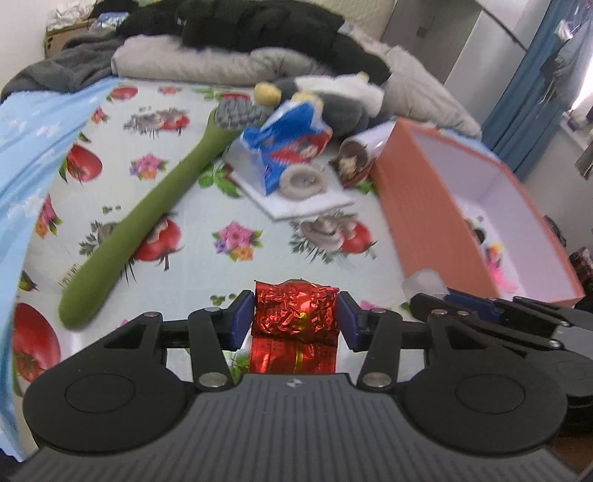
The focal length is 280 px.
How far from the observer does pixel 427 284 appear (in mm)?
186

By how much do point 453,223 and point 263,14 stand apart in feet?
2.303

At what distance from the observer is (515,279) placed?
1.362ft

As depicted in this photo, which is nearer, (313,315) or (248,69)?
(313,315)

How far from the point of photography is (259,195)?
14.44 inches

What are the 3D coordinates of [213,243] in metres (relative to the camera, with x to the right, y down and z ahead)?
(-0.093, 0.012, 0.306)

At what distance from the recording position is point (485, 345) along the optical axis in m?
0.068

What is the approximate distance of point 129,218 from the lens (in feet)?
0.862

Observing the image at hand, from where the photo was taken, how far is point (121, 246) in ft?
0.796

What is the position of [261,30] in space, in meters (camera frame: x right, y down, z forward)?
(-0.089, -0.520, 0.570)

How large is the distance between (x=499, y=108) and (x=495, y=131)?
0.231 meters

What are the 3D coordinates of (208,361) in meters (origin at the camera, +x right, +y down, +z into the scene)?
(-0.024, 0.035, 0.067)

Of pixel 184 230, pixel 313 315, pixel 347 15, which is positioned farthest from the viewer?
pixel 347 15

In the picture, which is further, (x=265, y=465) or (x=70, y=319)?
(x=70, y=319)

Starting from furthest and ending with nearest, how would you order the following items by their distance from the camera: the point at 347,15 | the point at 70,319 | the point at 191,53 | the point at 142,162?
1. the point at 347,15
2. the point at 191,53
3. the point at 142,162
4. the point at 70,319

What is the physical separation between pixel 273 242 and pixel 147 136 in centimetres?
28.4

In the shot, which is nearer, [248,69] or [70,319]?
[70,319]

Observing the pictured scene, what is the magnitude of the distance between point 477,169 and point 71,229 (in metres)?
0.697

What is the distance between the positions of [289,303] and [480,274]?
0.658 feet

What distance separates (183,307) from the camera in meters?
0.246

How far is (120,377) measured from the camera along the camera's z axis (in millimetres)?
52

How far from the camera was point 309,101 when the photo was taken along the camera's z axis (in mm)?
363

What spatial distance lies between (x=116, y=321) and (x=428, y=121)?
3.145ft
